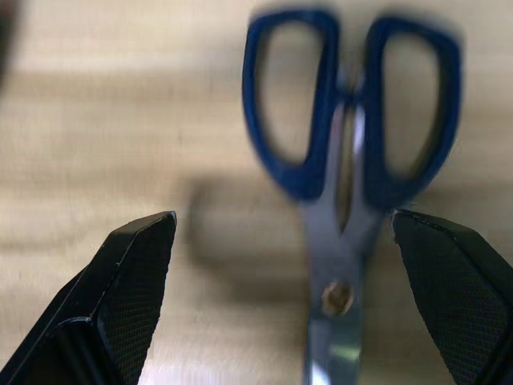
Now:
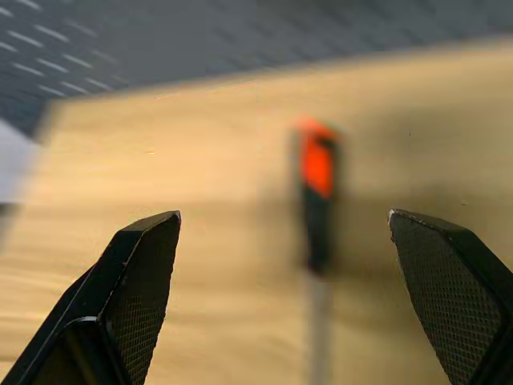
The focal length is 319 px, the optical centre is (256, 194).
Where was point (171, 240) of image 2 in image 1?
on the gripper
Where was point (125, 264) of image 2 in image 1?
on the gripper
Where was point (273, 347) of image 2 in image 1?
out of view
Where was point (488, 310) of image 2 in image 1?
on the gripper
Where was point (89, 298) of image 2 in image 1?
on the gripper
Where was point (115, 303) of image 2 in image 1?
on the gripper
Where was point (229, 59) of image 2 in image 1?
out of view
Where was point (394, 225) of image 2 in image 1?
on the gripper
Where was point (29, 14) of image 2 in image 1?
out of view
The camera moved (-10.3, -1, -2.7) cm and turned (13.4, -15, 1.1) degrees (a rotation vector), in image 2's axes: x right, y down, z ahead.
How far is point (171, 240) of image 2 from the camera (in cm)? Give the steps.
Same point in image 1: it moves with the camera, so can't triangulate
Depth ≈ 9.6 cm
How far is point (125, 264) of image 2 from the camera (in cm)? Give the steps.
Same point in image 1: it moves with the camera, so can't triangulate
Depth ≈ 6.6 cm
